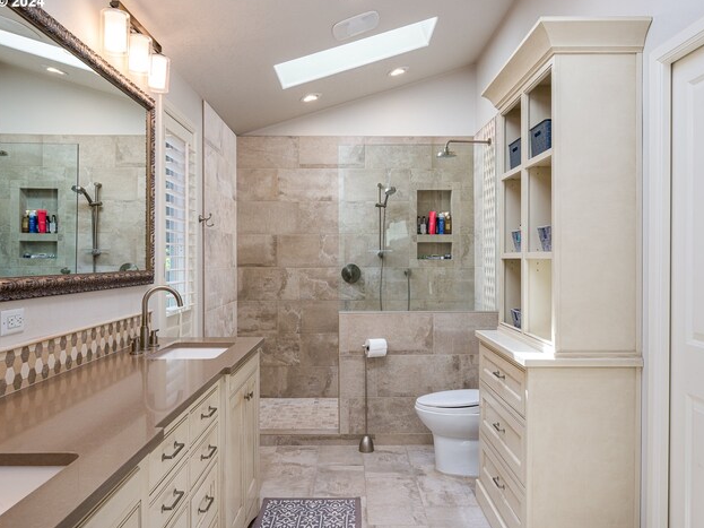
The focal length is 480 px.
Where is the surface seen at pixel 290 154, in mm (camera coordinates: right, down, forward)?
(-580, -1043, 4549)

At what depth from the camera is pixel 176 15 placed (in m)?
2.32

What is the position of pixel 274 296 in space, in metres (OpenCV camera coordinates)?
(-0.75, 0.31, 4.60)

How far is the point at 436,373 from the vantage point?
355 centimetres

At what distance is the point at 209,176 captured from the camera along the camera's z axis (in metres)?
3.61

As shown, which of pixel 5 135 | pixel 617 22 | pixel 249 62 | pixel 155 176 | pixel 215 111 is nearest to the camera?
pixel 5 135

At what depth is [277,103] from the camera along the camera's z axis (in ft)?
13.0

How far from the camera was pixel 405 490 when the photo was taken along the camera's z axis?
2.85m

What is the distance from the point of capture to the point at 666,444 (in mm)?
1737

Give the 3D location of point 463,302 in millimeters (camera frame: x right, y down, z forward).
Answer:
(855, 293, 3646)

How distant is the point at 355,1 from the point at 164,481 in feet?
8.11

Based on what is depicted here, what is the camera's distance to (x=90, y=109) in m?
1.90

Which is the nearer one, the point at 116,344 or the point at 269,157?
the point at 116,344

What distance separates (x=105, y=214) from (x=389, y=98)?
3068 millimetres

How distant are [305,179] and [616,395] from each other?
3331 mm

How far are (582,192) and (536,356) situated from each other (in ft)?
2.28

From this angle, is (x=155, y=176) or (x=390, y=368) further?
(x=390, y=368)

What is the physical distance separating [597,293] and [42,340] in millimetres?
2074

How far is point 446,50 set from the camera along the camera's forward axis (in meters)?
3.78

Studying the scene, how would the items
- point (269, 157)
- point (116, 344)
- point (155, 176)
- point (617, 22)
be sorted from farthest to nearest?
point (269, 157)
point (155, 176)
point (116, 344)
point (617, 22)

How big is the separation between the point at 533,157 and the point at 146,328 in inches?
77.3

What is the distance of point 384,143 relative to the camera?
4.43 metres

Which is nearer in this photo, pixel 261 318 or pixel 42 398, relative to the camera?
pixel 42 398
